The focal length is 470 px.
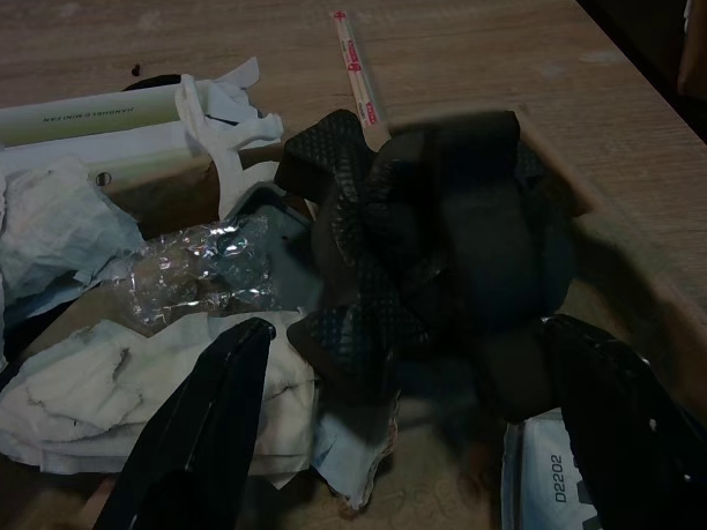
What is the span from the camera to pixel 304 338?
0.141m

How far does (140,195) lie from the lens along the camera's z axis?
0.657 feet

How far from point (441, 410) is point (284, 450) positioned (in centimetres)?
6.2

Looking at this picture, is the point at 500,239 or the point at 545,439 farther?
the point at 545,439

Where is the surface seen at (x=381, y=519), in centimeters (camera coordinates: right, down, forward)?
(0.9, 8.2, 15.0)

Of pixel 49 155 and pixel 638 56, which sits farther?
pixel 638 56

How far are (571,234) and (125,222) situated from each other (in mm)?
171

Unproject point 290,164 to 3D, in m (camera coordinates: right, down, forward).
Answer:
(-0.021, -0.034, 0.161)

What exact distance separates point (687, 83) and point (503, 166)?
289 mm

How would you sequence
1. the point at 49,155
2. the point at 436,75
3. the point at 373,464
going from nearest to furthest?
the point at 373,464 < the point at 49,155 < the point at 436,75

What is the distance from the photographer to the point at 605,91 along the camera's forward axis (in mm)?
314

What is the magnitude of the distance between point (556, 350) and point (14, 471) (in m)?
0.161

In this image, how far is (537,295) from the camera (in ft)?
0.375

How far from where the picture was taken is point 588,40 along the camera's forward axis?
14.13 inches

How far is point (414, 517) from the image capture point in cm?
15.0

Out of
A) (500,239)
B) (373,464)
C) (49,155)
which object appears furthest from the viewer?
(49,155)

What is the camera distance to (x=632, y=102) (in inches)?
11.98

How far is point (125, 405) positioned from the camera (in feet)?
0.430

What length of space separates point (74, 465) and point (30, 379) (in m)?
0.034

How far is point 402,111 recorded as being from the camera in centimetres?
31.3

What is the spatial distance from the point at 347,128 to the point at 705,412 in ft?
0.479

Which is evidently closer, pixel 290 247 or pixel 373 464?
pixel 373 464

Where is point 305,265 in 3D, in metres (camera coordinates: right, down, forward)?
(-0.019, 0.000, 0.186)
